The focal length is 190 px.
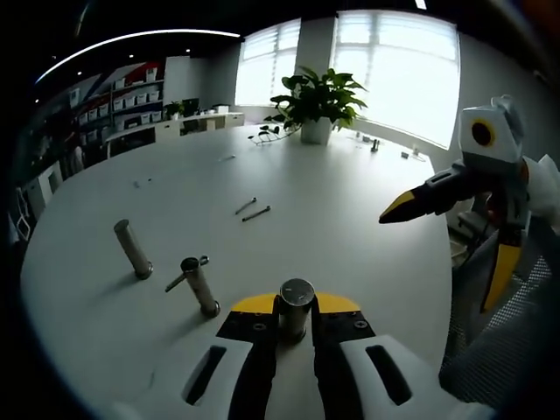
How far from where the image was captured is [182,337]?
4.28 inches

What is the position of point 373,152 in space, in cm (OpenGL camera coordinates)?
(40.0, 30.1, -81.3)

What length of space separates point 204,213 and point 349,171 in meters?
0.40

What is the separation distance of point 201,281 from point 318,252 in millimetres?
143

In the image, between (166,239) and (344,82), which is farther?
(344,82)

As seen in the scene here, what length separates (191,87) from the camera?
146.92 inches

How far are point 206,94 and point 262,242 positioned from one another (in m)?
5.75

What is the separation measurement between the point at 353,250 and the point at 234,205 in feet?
0.62

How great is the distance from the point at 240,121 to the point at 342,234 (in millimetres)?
3319

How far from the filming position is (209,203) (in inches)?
11.15

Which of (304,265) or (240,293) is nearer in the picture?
(240,293)

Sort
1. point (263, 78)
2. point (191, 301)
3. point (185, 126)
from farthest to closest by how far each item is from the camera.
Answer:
point (185, 126)
point (263, 78)
point (191, 301)

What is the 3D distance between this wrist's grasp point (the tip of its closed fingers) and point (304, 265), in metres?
0.08

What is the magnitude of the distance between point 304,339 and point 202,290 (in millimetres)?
89

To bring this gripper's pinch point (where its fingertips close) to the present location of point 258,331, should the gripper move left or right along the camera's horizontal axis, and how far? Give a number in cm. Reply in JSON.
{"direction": "left", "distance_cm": 1.8}

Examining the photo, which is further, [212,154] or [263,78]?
[263,78]

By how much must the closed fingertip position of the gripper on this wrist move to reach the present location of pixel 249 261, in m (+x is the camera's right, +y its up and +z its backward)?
(-0.049, 0.007, -0.079)

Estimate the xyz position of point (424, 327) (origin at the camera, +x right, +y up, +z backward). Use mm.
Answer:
(138, -118, -127)

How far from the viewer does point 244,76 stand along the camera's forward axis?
314.4 cm

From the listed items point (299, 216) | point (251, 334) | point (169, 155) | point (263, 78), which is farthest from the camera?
point (263, 78)

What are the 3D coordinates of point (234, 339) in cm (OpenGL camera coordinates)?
(-2.3, -5.1, -6.1)

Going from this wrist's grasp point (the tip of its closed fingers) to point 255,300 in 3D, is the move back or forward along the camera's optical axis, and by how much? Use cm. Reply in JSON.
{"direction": "back", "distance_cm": 1.9}

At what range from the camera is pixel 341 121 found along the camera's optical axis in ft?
2.44

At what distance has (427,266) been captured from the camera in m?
0.20

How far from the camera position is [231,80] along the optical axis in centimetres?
338.9

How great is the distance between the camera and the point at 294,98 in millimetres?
658

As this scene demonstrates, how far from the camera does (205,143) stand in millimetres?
657
